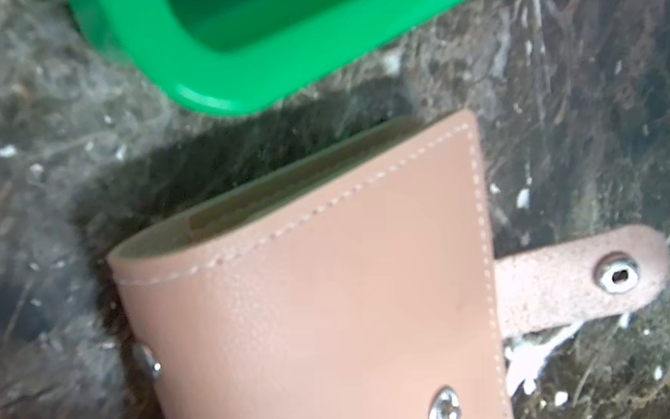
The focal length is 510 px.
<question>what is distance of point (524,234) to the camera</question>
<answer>approximately 15.4 centimetres</answer>
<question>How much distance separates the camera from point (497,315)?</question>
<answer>approximately 12.1 centimetres</answer>
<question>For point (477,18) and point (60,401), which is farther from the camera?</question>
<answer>point (477,18)</answer>
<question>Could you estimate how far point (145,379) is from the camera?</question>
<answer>approximately 8.5 centimetres</answer>
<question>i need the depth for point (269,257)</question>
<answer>approximately 7.7 centimetres</answer>
